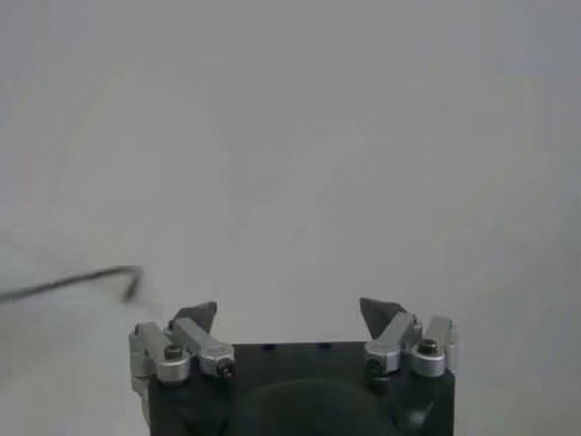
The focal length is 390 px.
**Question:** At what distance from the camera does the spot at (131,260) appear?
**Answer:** Maybe 0.512 m.

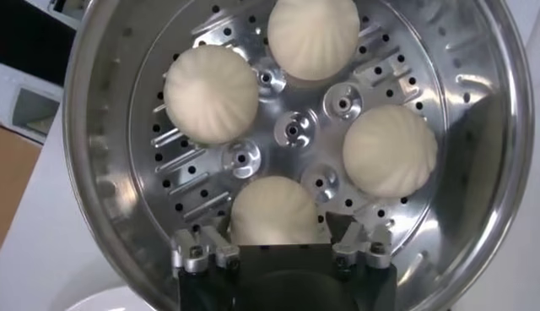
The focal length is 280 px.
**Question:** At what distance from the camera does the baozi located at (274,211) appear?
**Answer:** Maybe 0.227 m.

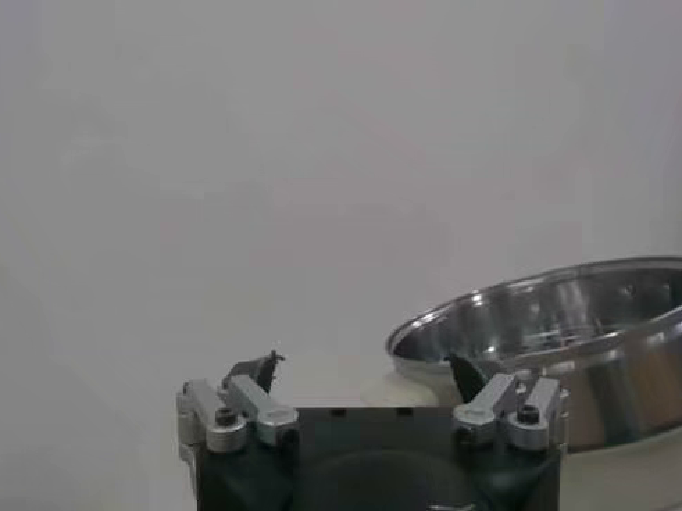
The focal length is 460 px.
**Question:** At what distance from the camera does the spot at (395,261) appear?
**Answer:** Maybe 0.722 m.

